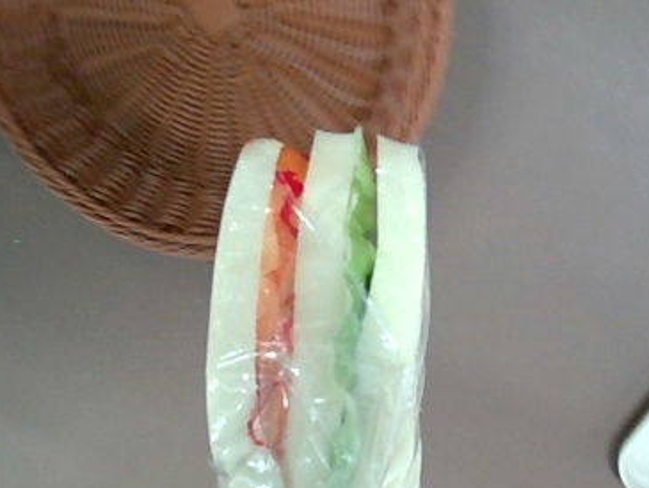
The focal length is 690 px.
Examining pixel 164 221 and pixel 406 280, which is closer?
pixel 406 280

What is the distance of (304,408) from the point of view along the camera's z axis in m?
0.123

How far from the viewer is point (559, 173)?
448 mm

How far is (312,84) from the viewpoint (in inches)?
17.74

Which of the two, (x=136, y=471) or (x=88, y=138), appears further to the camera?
(x=136, y=471)

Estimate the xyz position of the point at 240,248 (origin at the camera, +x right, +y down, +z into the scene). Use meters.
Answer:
(-0.016, 0.001, 0.142)

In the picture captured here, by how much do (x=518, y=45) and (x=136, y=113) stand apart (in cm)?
25.2

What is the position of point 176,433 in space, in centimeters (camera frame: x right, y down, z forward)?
(-11.7, 15.3, 56.4)

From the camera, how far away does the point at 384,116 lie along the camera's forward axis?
1.402 feet

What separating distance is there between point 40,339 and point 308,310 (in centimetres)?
48.9

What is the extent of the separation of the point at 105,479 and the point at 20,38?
349 millimetres

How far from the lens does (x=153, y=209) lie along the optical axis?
46.7 cm

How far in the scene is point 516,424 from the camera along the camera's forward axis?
0.503 m

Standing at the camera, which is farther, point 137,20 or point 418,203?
point 137,20

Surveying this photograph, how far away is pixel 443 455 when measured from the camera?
523mm

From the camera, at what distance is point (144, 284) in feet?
1.747

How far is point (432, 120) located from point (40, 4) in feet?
0.845

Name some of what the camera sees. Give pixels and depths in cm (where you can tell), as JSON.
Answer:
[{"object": "reddish-brown wicker basket", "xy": [175, 18], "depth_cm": 45.7}, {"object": "clear-wrapped sandwich", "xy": [315, 390]}]
